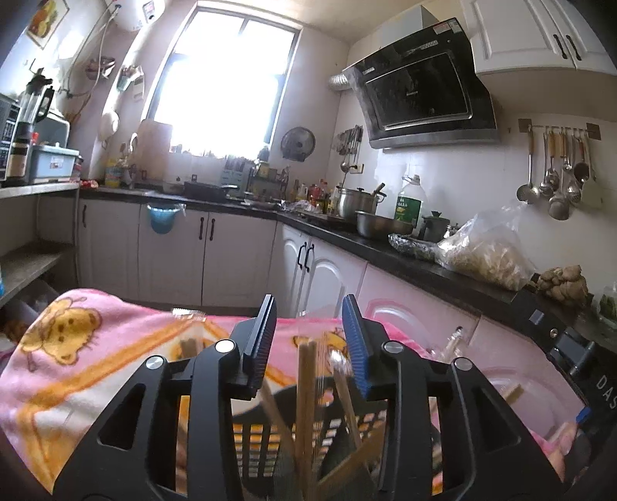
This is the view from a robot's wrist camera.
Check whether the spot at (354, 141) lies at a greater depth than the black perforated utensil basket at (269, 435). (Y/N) Y
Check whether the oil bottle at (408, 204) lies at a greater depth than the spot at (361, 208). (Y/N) N
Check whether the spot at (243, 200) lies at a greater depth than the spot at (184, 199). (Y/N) Y
